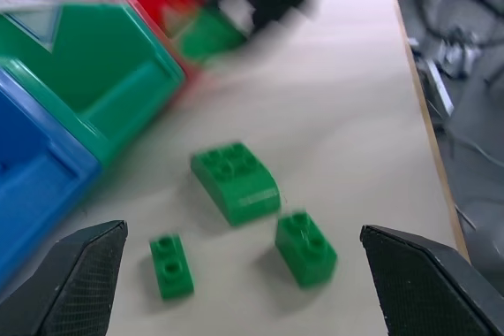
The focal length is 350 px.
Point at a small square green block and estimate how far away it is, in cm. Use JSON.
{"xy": [169, 258], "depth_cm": 16.6}
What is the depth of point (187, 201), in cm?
21.1
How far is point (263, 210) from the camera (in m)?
0.197
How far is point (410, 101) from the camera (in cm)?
28.8
